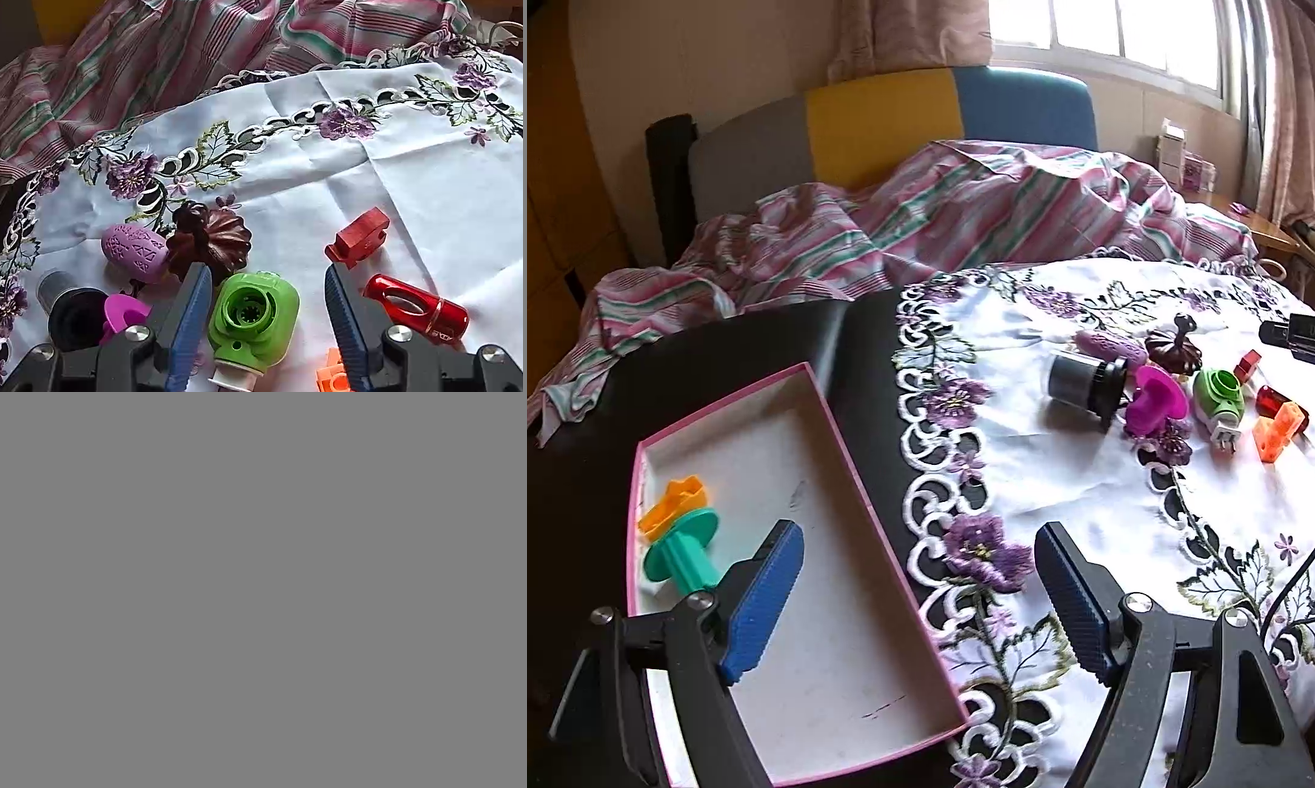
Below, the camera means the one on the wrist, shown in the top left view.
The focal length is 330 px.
Input: Give an estimate of the overall length of the red block near x=357, y=237. Report lengths in m.
Output: About 0.051 metres.
Input: Which is at a greater distance from the camera, the red block near x=357, y=237 or the red cylinder near x=419, y=308?
Output: The red block.
Input: Estimate the camera's range to the white embroidered cloth near x=460, y=172. Report lengths in m.
Output: About 0.268 metres.
Input: The orange block near x=334, y=388 or the black-grey cylinder near x=72, y=308: which one is nearer the camera?
Output: The orange block.
